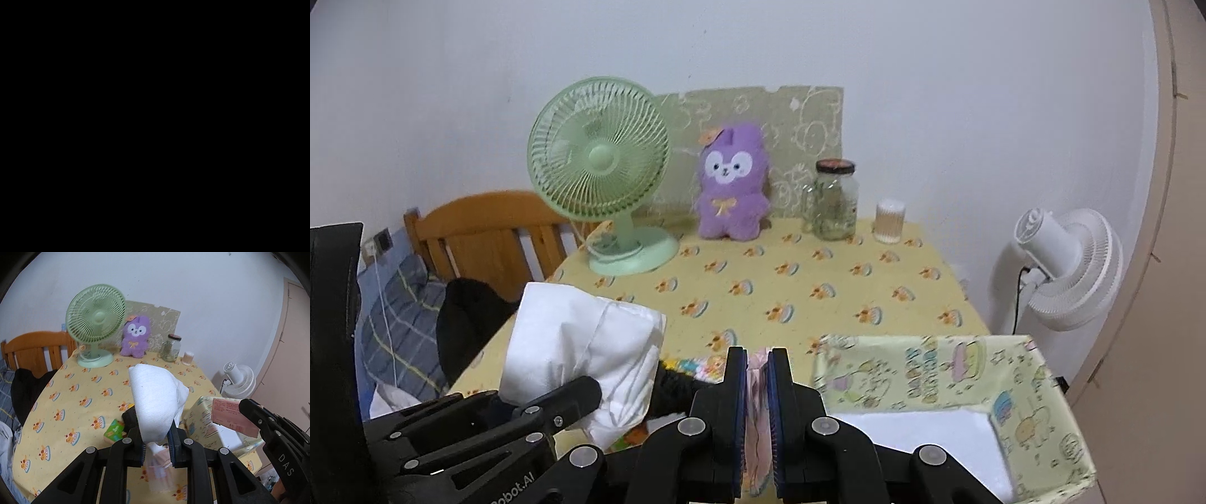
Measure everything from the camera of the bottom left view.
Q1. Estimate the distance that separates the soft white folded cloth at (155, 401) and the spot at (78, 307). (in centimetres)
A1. 37.1

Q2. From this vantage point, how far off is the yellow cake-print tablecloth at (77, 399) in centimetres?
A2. 29.1

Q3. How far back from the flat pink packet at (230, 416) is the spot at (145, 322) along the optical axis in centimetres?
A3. 41.2

